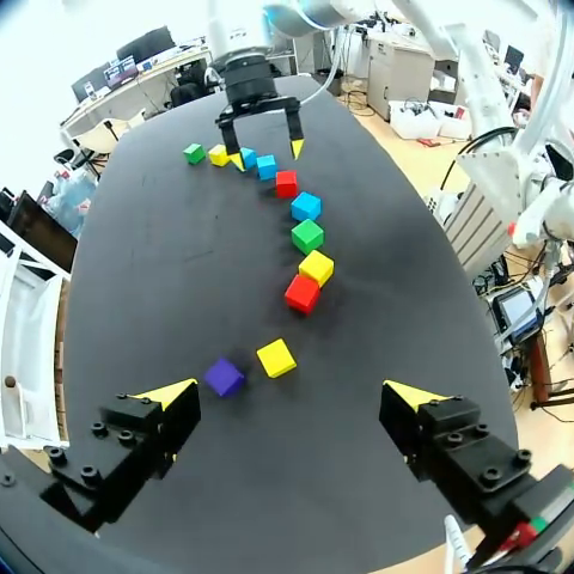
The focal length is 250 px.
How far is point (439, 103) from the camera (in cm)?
141.3
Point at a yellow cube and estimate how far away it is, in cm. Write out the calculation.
Pixel: (275, 358)
Edge pixels: (268, 344), (284, 374)
Apparent span = sqrt((284 - 268)^2 + (374 - 344)^2) = 34 px
True span ≈ 3.6 cm
Distance = focal length * true span / apparent span = 250 * 3.6 / 34 = 26.5 cm
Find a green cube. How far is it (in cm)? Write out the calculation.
Pixel: (307, 236)
Edge pixels: (296, 224), (318, 246)
Apparent span = sqrt((318 - 296)^2 + (246 - 224)^2) = 31 px
True span ≈ 4.0 cm
Distance = focal length * true span / apparent span = 250 * 4.0 / 31 = 32.3 cm
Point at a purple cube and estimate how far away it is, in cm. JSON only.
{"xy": [225, 379], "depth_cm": 25.3}
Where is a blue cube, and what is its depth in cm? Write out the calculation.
Pixel: (307, 206)
Edge pixels: (291, 206), (321, 206)
Apparent span = 321 - 291 = 30 px
True span ≈ 4.2 cm
Distance = focal length * true span / apparent span = 250 * 4.2 / 30 = 35.0 cm
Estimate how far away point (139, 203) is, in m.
0.426
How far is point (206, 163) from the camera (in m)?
0.446
